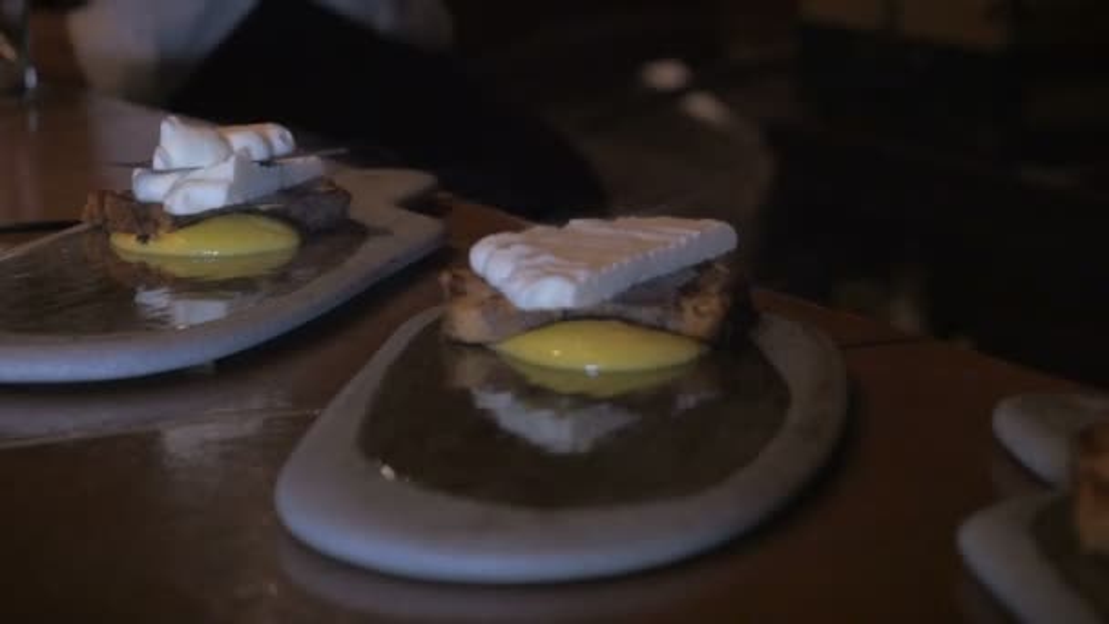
Q1. Which of the dark brown crust at (x=641, y=305) or the oval white plate at (x=544, y=535) is the shorter distance from the camera?
A1. The oval white plate

Q2. What's the depth to the yellow lemon curd quenelle at (x=601, y=347) in centimeters? No need to be exact.
A2. 93 centimeters

Q3. Between the point at (x=513, y=395) and the point at (x=290, y=258), how much farther out is the latter in centimeters? No need to be exact.
A3. 18 centimeters

Q4. Checking: how far is the point at (x=290, y=258) from the oval white plate at (x=544, y=535) in centimeters? No need to be exact.
A4. 33 centimeters

Q5. How far back from the lens is the point at (x=770, y=367) in centimeters? No need to be exact.
A5. 93 centimeters

Q6. distance camera the point at (x=517, y=309)
[centimeters] No need to be exact.
A6. 94 centimeters

